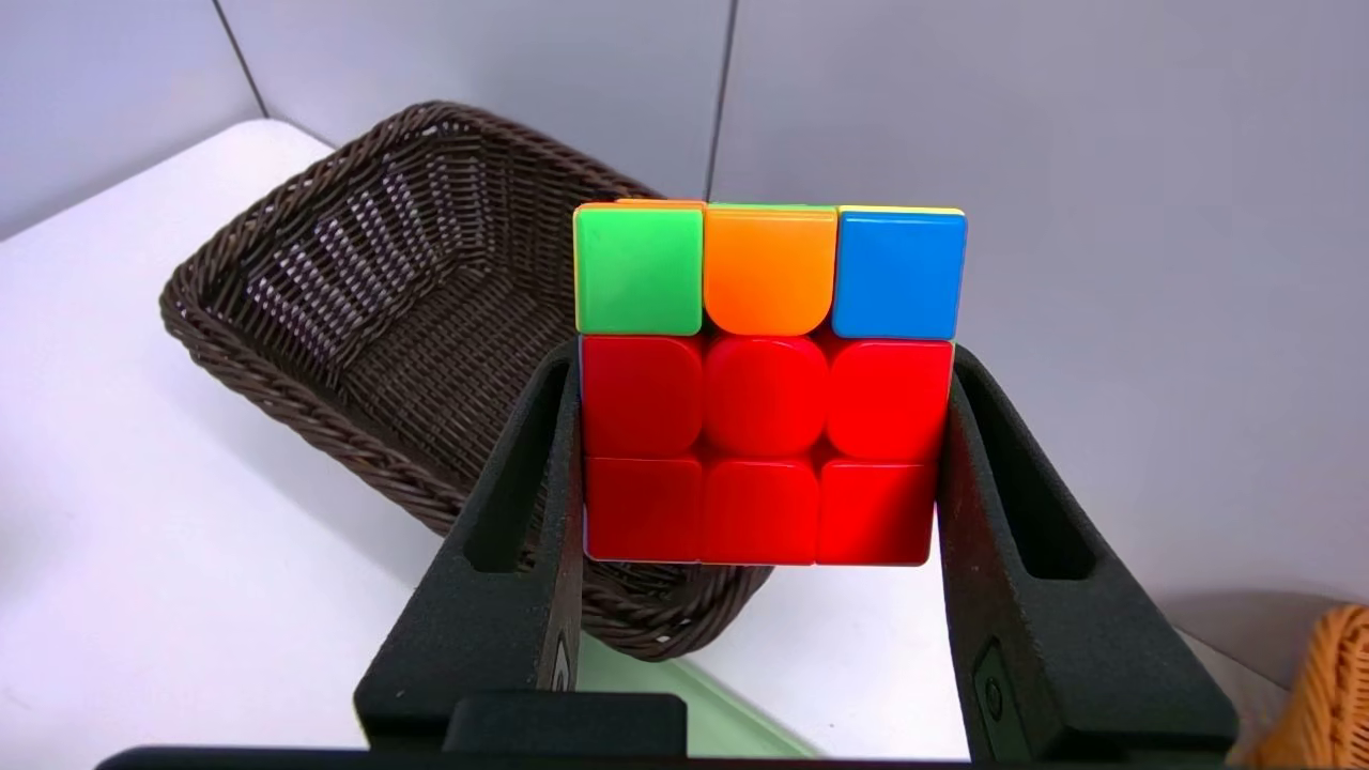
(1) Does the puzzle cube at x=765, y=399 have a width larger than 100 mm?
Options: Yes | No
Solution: No
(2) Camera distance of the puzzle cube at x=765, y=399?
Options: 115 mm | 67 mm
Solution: 115 mm
